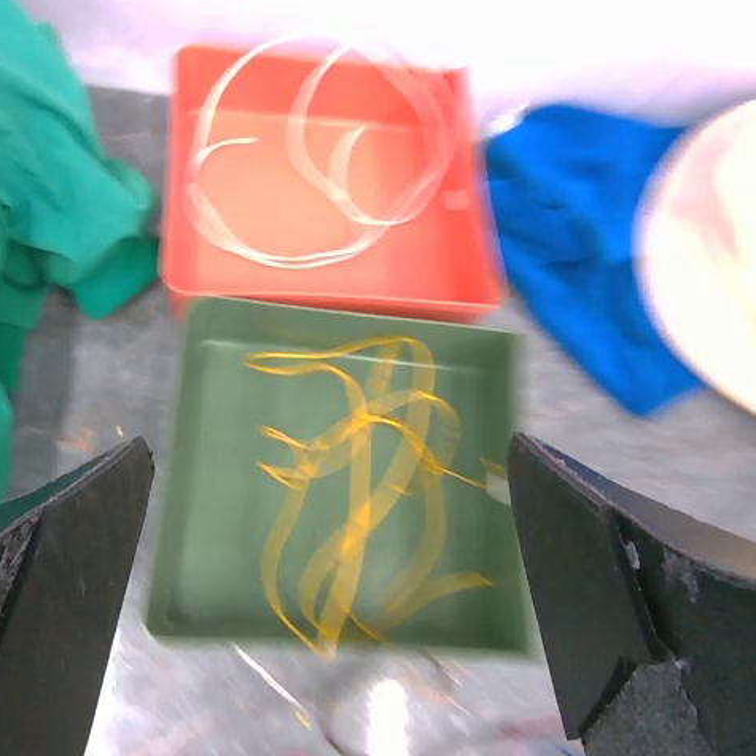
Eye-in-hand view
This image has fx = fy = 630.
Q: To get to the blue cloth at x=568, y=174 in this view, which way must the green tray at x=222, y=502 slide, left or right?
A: right
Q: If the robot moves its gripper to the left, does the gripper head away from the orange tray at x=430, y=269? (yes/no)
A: Yes
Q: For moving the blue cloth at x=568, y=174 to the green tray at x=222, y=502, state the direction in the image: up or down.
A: down
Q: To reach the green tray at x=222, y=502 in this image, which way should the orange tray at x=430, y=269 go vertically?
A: down
